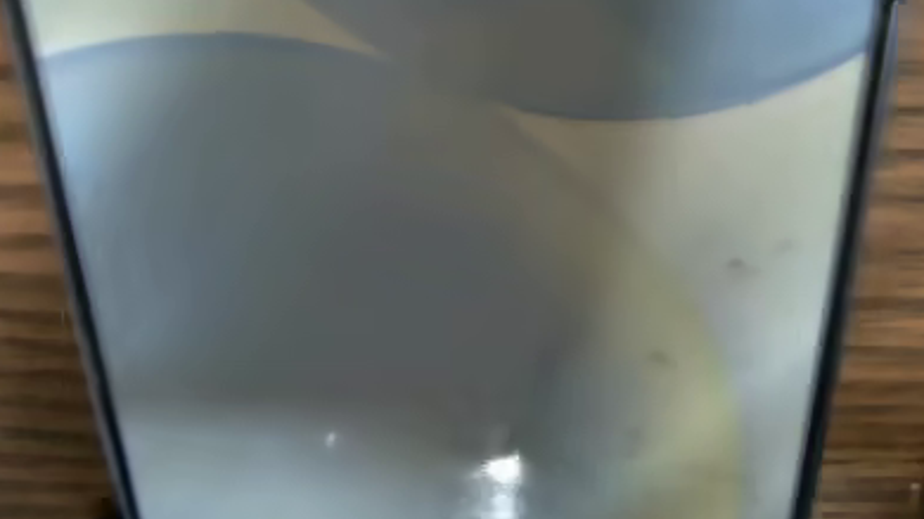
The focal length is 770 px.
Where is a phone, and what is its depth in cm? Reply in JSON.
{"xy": [458, 91], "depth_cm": 7.0}
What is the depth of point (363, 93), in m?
0.070
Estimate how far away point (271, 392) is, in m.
0.081
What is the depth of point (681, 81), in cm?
6.9
